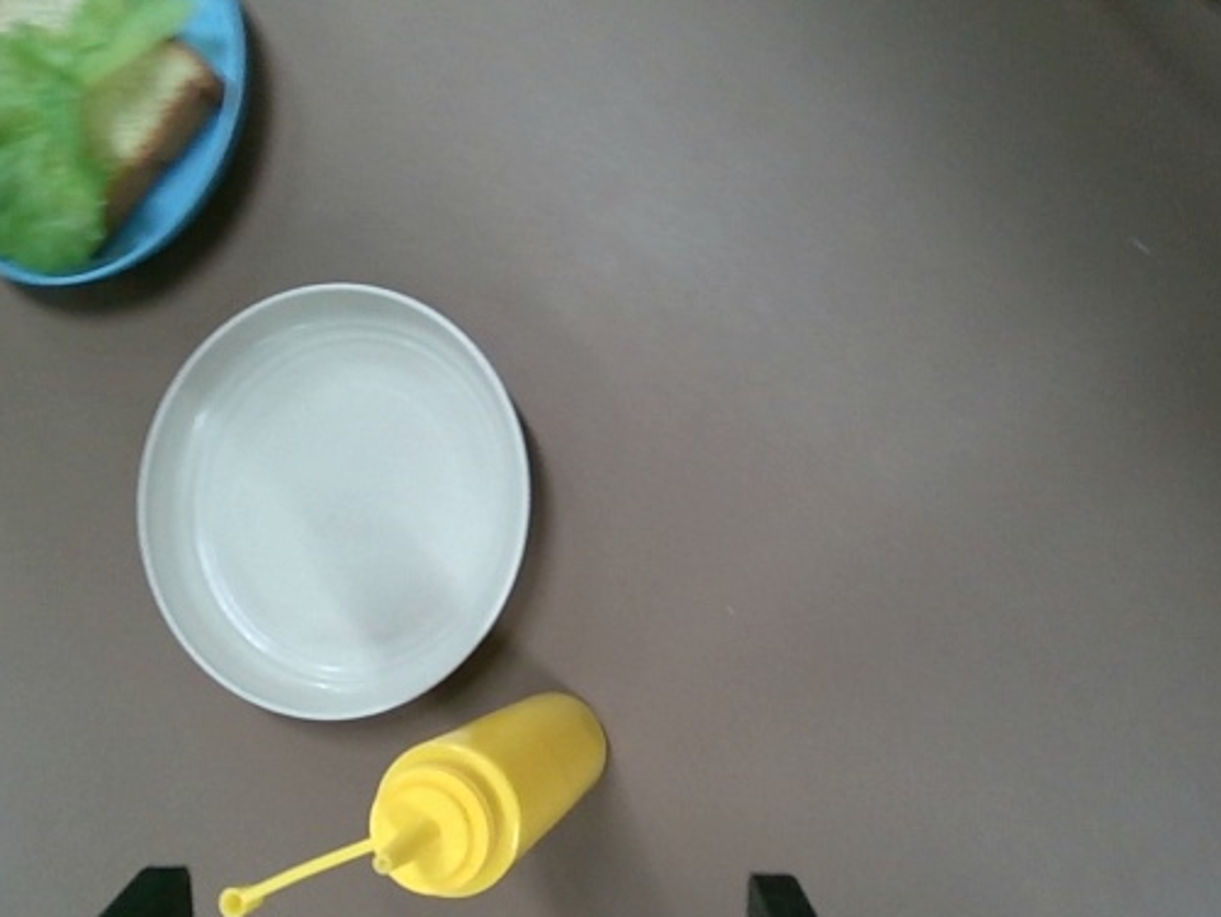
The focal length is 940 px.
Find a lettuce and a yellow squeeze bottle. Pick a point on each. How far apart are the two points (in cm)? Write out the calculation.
Lettuce: pixel (18, 98), depth ≈ 46.2 cm
Yellow squeeze bottle: pixel (473, 796), depth ≈ 27.5 cm
Difference across the image ≈ 38.1 cm
Depth difference = 46.2 - 27.5 = 18.7 cm
Straight-line distance = sqrt(difference across the image^2 + depth difference^2) = sqrt(38.1^2 + 18.7^2) = 42.4 cm
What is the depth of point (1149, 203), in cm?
35.9
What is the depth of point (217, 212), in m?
0.477
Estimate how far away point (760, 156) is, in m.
0.402
